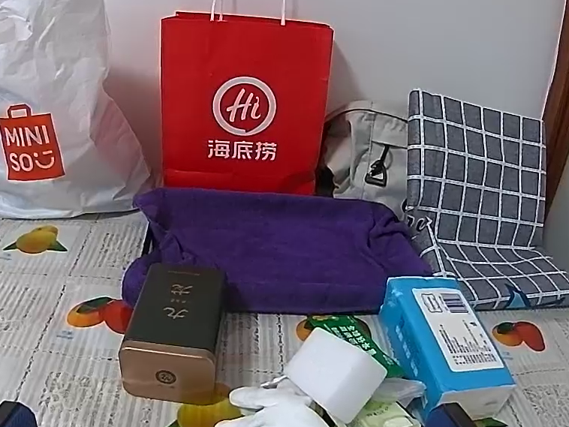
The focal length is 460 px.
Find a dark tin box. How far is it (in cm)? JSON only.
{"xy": [174, 328], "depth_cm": 38.7}
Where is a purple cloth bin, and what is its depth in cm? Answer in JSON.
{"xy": [278, 249], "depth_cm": 59.4}
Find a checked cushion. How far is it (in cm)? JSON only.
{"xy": [480, 181], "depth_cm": 59.9}
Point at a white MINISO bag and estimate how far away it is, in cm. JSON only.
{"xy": [45, 121], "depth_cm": 50.5}
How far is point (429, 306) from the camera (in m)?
0.436
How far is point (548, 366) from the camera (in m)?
0.451
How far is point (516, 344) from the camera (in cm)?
47.8
